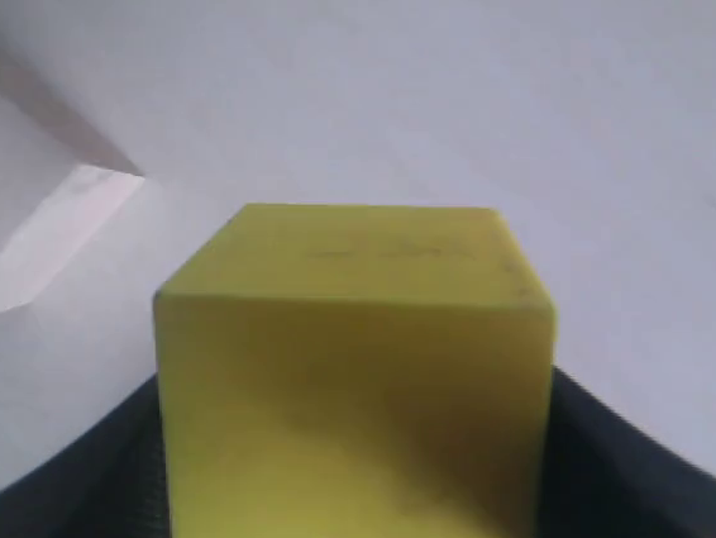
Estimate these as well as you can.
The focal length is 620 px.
Q1. how far away is pixel (634, 504) from the camera in this shot
(in cm) Return JSON.
A1. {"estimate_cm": 7.3}

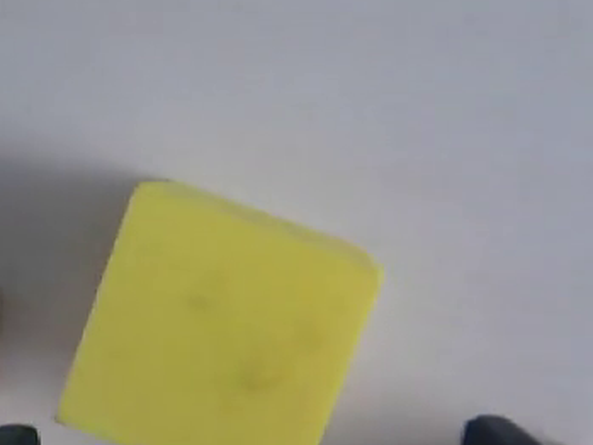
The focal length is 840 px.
Q2. how far away is pixel (141, 245) from the camera in this shot
(in cm) Return JSON.
A2. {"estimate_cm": 18.9}

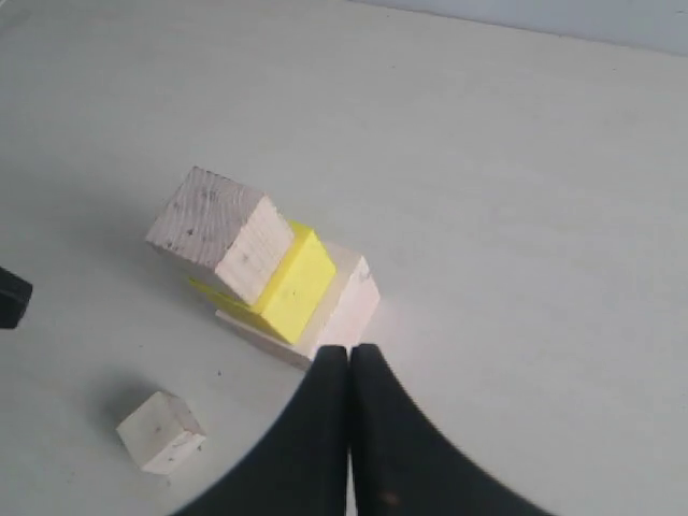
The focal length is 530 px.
Q3. how far away is pixel (350, 98) from the camera in this shot
(in cm) Return JSON.
A3. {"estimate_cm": 55.0}

